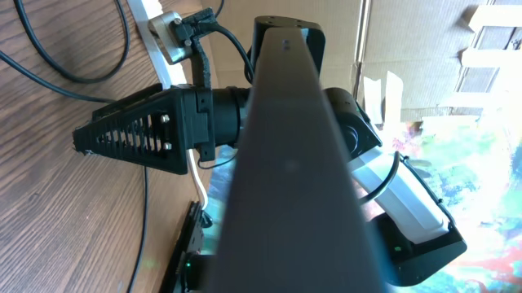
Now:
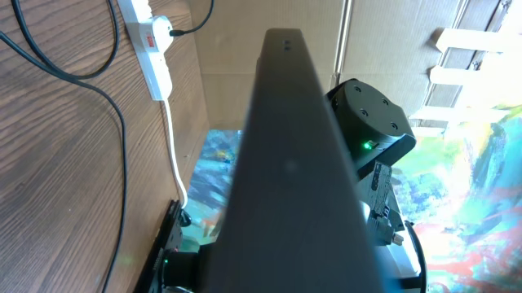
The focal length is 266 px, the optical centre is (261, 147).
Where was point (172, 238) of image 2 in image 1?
[193, 241]
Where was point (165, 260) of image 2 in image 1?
[188, 264]
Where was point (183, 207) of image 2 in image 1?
[204, 208]
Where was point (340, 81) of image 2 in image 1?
[362, 71]
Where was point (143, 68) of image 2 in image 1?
[156, 68]
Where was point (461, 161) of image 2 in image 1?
[498, 150]
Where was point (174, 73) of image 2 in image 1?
[188, 72]
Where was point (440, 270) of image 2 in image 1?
[475, 267]
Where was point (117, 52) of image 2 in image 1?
[129, 53]
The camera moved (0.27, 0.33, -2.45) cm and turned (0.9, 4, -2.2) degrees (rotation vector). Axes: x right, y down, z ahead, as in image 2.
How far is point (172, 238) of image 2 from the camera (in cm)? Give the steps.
In image 1: (193, 241)
Lens distortion: small
Without the rotation = (193, 241) rotated by (-0.9, -4, 2.2) degrees = (169, 245)
Parallax in y = 245 - 238 = 7 px, too small to triangulate
Depth by eye: about 55.6 cm
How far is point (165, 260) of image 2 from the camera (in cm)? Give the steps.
In image 1: (188, 264)
Lens distortion: small
Without the rotation = (188, 264) rotated by (-0.9, -4, 2.2) degrees = (162, 268)
Parallax in y = 268 - 260 = 8 px, too small to triangulate
Depth by eye: about 50.4 cm
